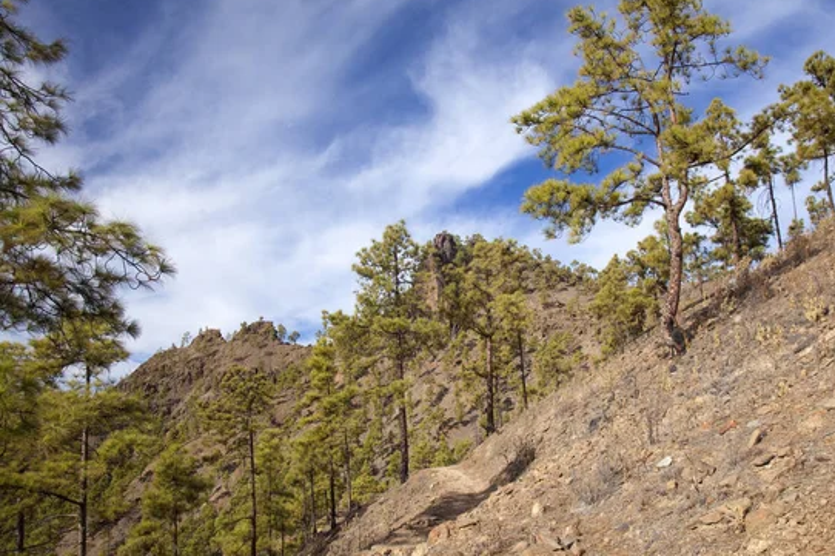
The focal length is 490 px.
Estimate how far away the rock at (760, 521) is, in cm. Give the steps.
Edges: (744, 527), (774, 512)
Physical size ≈ 31.5 cm
Apparent size = √((774 - 744)² + (527 - 512)²) = 34 px
Distance from the camera = focal length × physical size / apparent size = 490 × 31.5 / 34 = 454.0 cm
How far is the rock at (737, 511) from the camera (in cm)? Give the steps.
Edges: (723, 506), (751, 506)
Physical size ≈ 29.1 cm
Apparent size = 751 - 723 = 28 px
Distance from the camera = focal length × physical size / apparent size = 490 × 29.1 / 28 = 509.2 cm
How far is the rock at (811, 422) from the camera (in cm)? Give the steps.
Edges: (797, 431), (826, 414)
Physical size ≈ 39.3 cm
Apparent size = √((826 - 797)² + (431 - 414)²) = 34 px
Distance from the camera = focal length × physical size / apparent size = 490 × 39.3 / 34 = 566.4 cm
